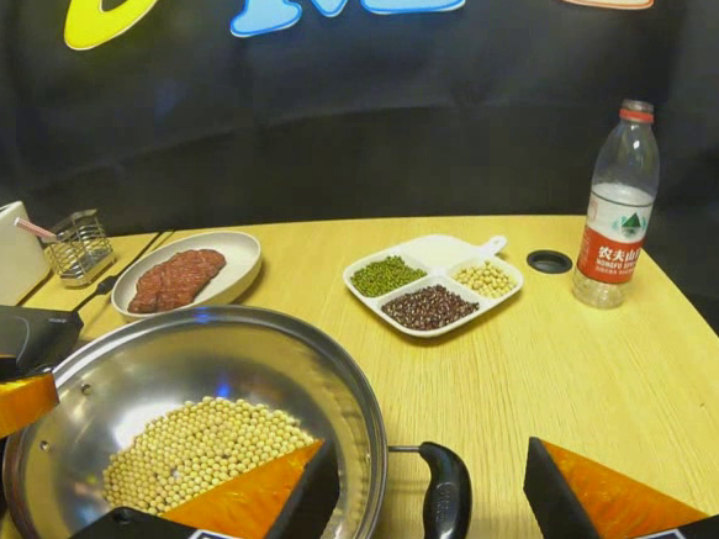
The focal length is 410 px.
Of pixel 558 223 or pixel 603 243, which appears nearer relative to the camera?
pixel 603 243

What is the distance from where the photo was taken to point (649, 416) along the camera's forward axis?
21.0 centimetres

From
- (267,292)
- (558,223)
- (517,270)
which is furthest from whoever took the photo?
(558,223)

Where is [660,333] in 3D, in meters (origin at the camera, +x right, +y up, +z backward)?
(0.272, -0.066, -0.283)

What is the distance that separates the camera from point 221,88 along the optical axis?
0.568 m

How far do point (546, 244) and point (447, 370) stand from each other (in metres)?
0.278

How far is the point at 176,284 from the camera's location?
1.509 ft

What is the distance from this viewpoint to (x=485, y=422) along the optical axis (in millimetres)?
248

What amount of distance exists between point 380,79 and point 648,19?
1.422 feet

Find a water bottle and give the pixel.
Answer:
(616, 207)

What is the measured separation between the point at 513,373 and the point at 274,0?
0.656 m

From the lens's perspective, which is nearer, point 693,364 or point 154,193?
point 693,364

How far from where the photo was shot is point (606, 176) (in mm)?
284

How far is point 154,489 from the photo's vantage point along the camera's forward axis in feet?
0.677

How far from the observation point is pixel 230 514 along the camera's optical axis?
0.089m

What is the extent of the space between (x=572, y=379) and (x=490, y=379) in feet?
0.218

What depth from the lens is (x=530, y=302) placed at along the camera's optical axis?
1.204ft

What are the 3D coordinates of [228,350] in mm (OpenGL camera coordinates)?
(-102, -69, -289)
